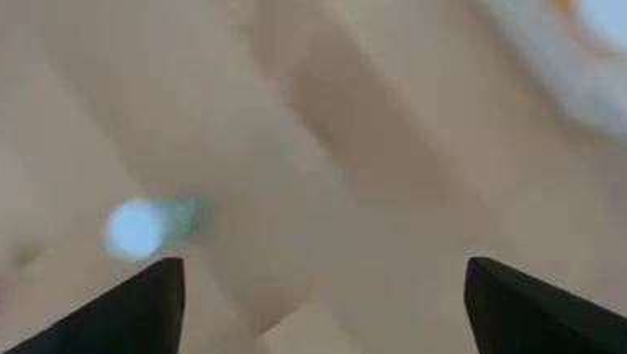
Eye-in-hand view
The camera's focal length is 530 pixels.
The estimated depth of point (64, 344) from the camera is 6 cm.
The estimated depth of point (159, 97) from the camera is 29 cm.
The estimated depth of point (469, 58) from the camera is 27 cm.
The estimated depth of point (320, 346) from the camera is 29 cm.
